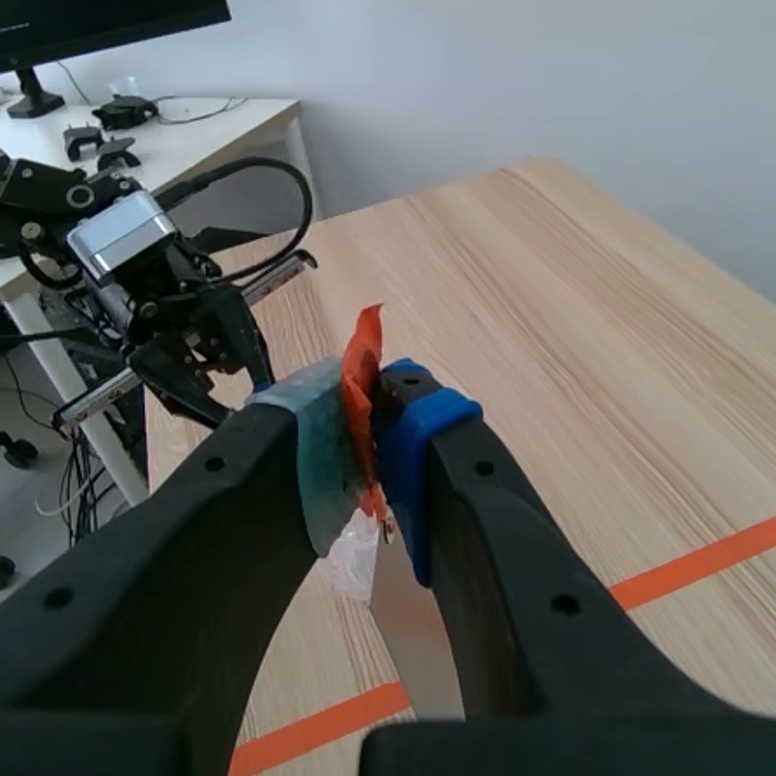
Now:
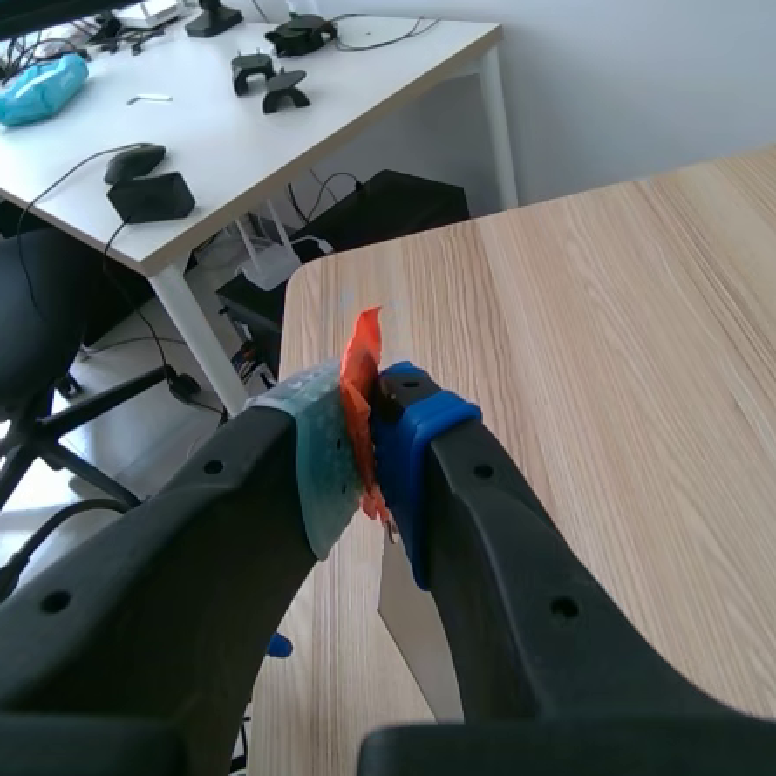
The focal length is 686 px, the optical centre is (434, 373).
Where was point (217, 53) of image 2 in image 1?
[41, 130]
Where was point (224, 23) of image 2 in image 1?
[46, 106]
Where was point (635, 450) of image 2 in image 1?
[411, 351]
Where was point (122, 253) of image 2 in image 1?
out of view
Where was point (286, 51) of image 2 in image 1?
[113, 125]
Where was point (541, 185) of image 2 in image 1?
hidden
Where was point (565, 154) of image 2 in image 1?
[364, 203]
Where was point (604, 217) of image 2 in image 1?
[384, 221]
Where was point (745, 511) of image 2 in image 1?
[480, 371]
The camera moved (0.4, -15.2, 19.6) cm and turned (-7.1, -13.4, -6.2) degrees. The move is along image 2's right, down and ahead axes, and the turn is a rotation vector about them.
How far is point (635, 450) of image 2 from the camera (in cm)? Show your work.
In image 1: (411, 351)
Lens distortion: small
Corrected for the turn = (411, 351) rotated by (7.1, 13.4, 6.2) degrees = (581, 270)
Disparity in y = 270 - 450 = -180 px
Pixels from centre = 270 - 373 = -103 px
Depth = (focal length * move down - pixels from centre * move ahead) / disparity = (686 * (-15.2) - (-103) * 19.6) / (-180) = (-10427.2 - (-2018.8)) / (-180) = -8408.4 / (-180) = 46.7 cm
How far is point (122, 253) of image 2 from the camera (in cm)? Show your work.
In image 1: out of view, so can't triangulate
Depth by eye ~ 81.9 cm
